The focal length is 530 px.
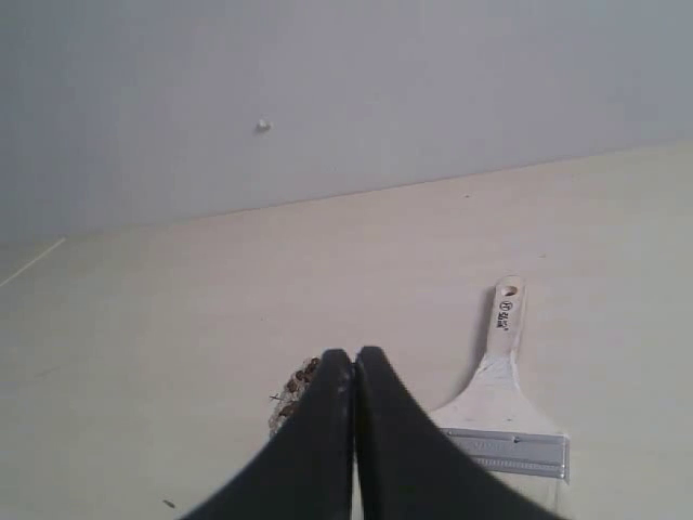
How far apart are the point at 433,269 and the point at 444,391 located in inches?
6.28

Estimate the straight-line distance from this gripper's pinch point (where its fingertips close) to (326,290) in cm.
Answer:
43.1

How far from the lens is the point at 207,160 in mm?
827

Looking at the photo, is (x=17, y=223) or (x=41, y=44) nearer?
(x=41, y=44)

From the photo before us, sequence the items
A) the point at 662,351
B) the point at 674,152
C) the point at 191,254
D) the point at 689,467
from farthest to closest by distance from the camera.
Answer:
the point at 191,254 > the point at 674,152 > the point at 662,351 > the point at 689,467

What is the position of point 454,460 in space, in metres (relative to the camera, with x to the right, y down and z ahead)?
(0.015, 0.030, 0.074)

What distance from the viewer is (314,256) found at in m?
0.623

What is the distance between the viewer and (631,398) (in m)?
0.333

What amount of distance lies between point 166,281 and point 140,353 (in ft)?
0.486

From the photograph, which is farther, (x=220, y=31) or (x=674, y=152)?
(x=220, y=31)

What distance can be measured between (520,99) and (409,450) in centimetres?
60.4

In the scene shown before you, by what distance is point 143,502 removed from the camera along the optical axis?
38.9cm

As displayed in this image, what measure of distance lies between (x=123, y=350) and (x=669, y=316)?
510mm

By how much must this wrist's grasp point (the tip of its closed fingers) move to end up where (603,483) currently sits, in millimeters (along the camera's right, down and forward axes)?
(139, 99, 173)

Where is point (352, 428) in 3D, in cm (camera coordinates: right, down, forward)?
(0.1, 3.6, 10.3)

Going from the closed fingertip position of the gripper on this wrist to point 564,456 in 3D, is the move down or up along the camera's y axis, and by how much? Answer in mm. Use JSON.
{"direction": "down", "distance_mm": 89}

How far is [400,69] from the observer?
2.119ft

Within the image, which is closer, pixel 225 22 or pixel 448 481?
pixel 448 481

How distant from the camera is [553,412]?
0.341 metres

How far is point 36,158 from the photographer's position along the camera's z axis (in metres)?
0.955

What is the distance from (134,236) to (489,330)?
0.654m

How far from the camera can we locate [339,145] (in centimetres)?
73.1

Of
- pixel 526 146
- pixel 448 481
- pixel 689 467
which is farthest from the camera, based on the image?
pixel 526 146

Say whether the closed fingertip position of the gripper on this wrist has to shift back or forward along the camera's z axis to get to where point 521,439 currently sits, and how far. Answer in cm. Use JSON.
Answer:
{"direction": "forward", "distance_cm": 20.9}

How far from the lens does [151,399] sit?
1.605ft

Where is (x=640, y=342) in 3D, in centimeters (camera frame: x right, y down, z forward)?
(20.1, 6.9, 36.6)

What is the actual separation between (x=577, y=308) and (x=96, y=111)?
76.0 centimetres
